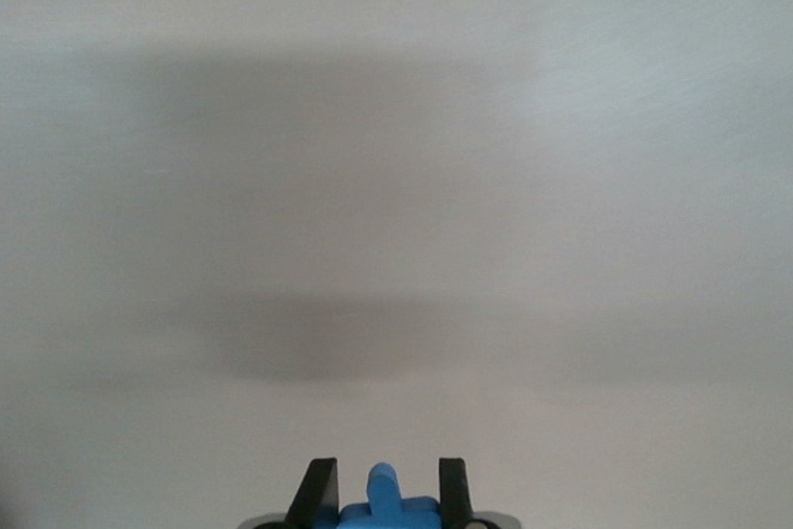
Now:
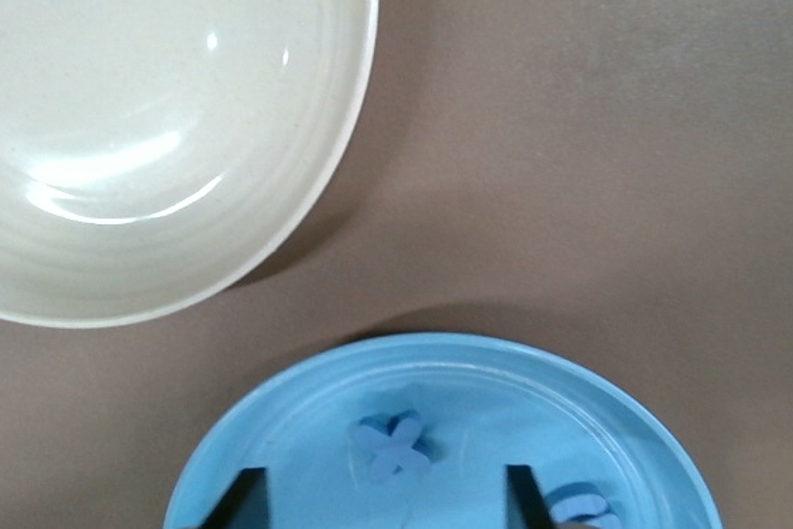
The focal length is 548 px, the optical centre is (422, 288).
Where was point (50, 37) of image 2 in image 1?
out of view
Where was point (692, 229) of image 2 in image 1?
[3, 407]
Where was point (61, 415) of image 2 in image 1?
out of view
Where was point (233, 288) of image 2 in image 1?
out of view
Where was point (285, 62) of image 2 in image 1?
out of view
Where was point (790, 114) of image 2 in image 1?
[68, 361]
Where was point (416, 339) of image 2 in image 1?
out of view
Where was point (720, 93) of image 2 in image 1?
[21, 334]
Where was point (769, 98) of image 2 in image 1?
[54, 347]
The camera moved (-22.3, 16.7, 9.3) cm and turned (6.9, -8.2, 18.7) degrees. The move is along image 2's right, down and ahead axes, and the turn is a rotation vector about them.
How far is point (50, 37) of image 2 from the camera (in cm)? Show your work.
In image 1: out of view, so can't triangulate
Depth ≈ 17.7 cm
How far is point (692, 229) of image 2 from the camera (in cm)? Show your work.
In image 1: (3, 407)
Lens distortion: small
With the camera's turn undone = (3, 407) rotated by (-6.9, 8.2, -18.7) degrees = (165, 576)
Parallax in x = 165 − 692 = -527 px
Pixels from centre = 165 − 422 = -257 px
Depth = (focal length × move right − pixels from centre × move ahead) / parallax = (548 × (-22.3) − (-257) × 9.3) / (-527) = (-12220.4 − (-2390.1)) / (-527) = -9830.3 / (-527) = 18.7 cm
